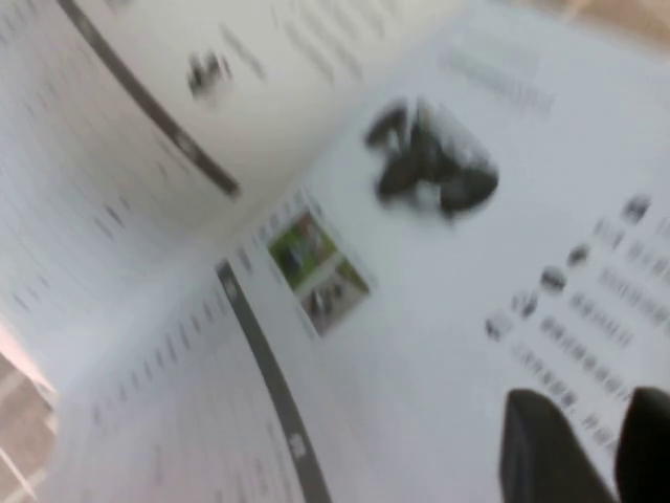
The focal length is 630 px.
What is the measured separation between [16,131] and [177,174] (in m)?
0.091

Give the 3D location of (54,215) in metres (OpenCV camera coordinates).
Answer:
(-0.136, -0.025, 0.315)

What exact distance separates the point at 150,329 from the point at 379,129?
0.145m

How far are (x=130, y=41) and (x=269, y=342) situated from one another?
16.2 cm

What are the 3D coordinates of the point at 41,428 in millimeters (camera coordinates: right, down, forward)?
(-149, 83, 328)

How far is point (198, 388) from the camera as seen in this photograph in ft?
0.955

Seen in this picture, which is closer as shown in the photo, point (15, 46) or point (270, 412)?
point (270, 412)

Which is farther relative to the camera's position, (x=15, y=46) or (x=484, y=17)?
(x=15, y=46)

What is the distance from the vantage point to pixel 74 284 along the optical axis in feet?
1.033

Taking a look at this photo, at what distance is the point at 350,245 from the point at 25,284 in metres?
0.166

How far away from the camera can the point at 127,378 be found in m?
0.306

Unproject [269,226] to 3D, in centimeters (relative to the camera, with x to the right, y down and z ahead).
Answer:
(-3.0, -1.8, 29.7)

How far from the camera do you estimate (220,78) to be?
0.295m

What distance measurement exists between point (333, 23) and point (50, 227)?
168 mm

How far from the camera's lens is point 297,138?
0.966 feet

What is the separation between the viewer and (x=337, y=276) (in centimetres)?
28.1

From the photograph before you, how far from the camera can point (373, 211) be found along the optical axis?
0.926 ft

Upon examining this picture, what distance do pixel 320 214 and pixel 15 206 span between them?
0.155 m

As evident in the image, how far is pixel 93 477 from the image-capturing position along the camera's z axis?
0.971ft

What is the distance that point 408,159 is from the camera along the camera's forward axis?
28.2 centimetres
